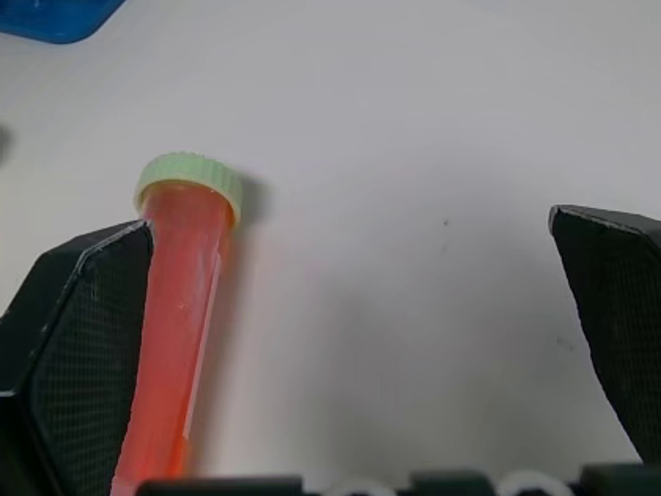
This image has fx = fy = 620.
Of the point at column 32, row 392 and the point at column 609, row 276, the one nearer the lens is the point at column 32, row 392.
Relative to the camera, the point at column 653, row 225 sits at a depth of 3 inches.
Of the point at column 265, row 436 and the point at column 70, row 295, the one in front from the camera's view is the point at column 70, row 295.
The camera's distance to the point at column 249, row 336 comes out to 7 inches.
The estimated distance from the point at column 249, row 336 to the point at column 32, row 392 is 5 inches.
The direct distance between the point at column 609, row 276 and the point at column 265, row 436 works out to 4 inches.
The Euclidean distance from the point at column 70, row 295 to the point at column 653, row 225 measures 3 inches.
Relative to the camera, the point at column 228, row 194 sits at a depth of 8 inches.
